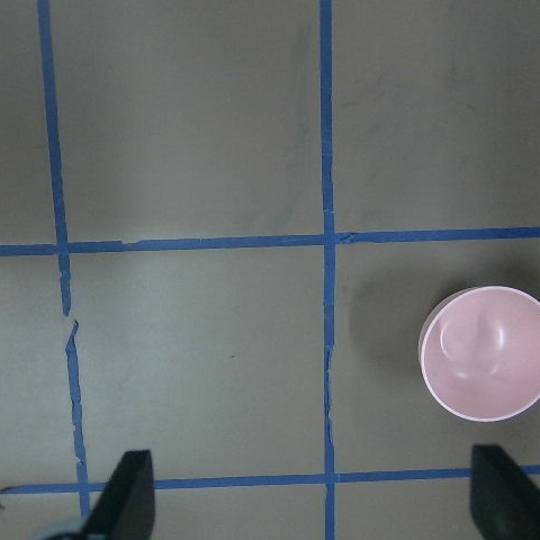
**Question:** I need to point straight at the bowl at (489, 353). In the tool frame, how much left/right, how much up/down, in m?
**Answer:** 0.192m right / 0.054m down

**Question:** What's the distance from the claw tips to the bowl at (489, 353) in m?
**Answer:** 0.385m

